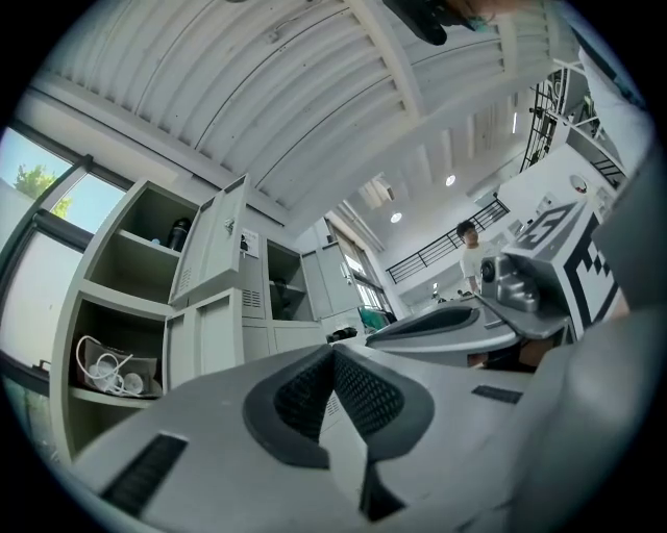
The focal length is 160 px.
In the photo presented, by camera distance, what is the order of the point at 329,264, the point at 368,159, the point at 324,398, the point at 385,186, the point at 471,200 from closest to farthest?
the point at 324,398 → the point at 329,264 → the point at 368,159 → the point at 385,186 → the point at 471,200

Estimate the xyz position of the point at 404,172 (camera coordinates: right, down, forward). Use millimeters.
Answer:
(2474, -3082, 4609)

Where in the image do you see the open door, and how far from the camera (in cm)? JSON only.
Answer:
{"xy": [215, 246], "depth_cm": 35.6}

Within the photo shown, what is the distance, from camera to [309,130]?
3.935 feet

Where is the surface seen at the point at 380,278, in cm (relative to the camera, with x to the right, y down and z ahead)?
(189.1, 59.4, 587.4)

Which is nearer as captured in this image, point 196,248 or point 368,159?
point 196,248

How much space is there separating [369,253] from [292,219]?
479.4cm

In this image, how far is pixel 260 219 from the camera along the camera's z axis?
1.541 m

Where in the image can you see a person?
(471, 250)

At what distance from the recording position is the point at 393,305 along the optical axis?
5.441m

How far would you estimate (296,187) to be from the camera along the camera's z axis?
1675mm

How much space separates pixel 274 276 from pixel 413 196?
21.222ft

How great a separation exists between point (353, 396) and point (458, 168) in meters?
7.978

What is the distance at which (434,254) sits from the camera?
19.263 feet

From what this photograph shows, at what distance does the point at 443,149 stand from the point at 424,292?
228.21 inches

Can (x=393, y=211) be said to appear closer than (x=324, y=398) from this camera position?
No

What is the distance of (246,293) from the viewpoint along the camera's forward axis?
513 millimetres

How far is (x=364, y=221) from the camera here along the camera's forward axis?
225.09 inches

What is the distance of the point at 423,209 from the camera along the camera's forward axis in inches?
244.49
